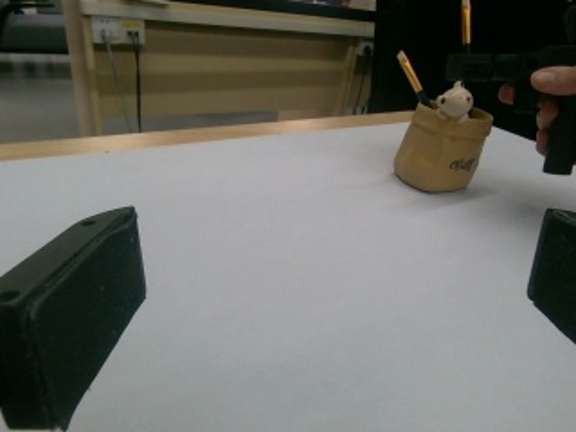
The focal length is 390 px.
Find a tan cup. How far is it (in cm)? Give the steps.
Position in the image: (441, 144)
Endpoints: (406, 133), (477, 159)
Apparent span = sqrt((477 - 406)^2 + (159 - 133)^2) = 76 px
Physical span: about 7.4 cm
Depth = focal length * physical span / apparent span = 390 * 7.4 / 76 = 38.0 cm
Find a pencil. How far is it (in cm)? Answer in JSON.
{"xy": [405, 63], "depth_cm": 37.8}
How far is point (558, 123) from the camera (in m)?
0.345
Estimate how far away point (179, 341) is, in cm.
19.8
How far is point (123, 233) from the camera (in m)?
0.080
